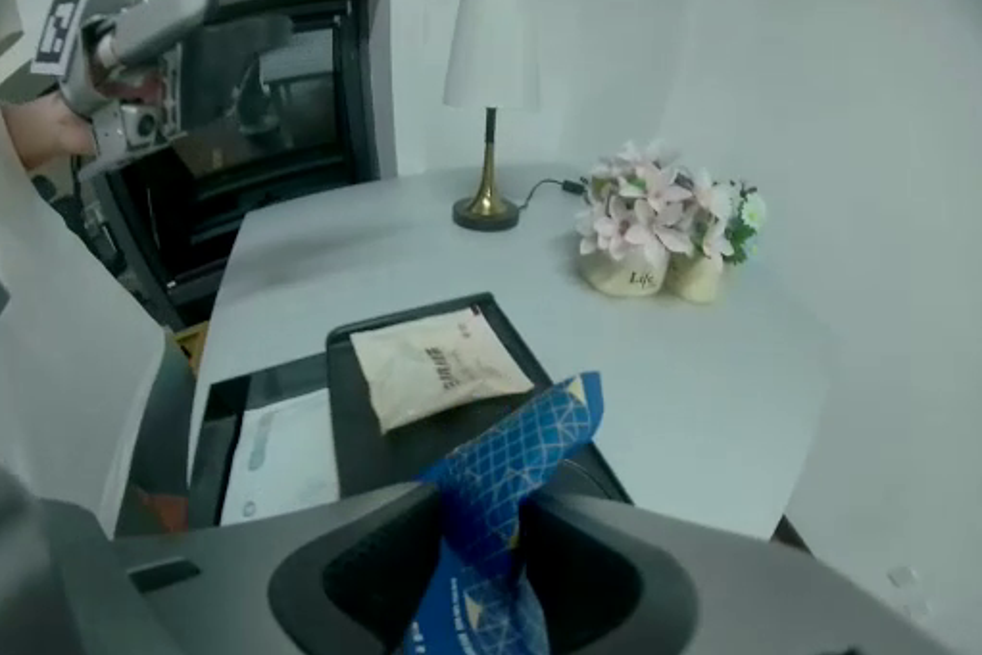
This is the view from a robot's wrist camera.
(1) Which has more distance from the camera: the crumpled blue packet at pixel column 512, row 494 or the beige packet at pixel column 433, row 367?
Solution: beige packet
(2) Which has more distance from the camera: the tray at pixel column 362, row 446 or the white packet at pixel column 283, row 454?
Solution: white packet
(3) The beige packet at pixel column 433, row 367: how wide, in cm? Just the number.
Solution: 9.4
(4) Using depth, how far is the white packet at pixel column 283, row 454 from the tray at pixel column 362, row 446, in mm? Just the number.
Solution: 87
